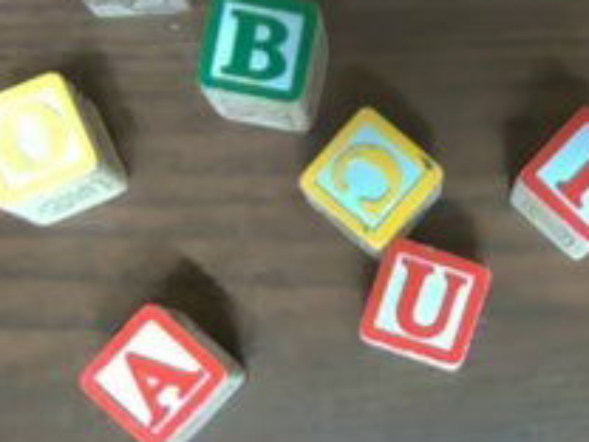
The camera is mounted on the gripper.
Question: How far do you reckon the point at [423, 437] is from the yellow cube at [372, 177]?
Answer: Around 81 mm, point to point.

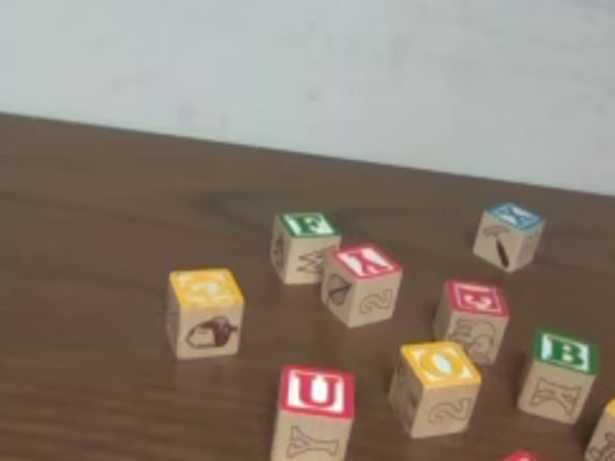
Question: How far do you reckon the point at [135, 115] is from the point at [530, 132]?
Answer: Around 294 mm, point to point.

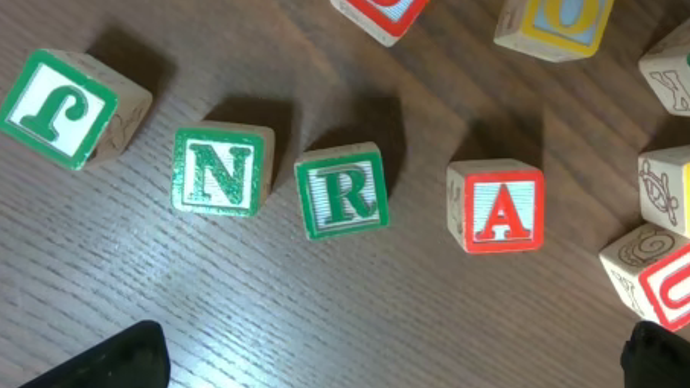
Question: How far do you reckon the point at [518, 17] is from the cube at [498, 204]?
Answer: Around 66 mm, point to point.

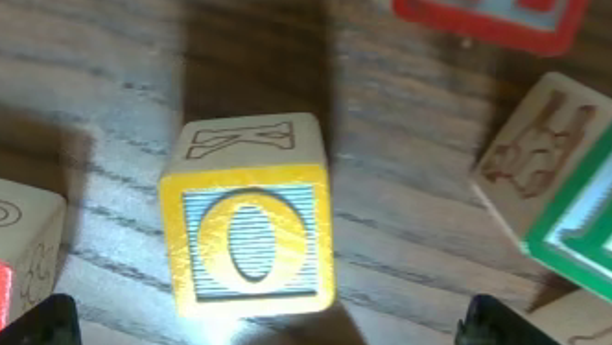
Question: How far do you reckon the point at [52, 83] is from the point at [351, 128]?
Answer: Around 65 mm, point to point.

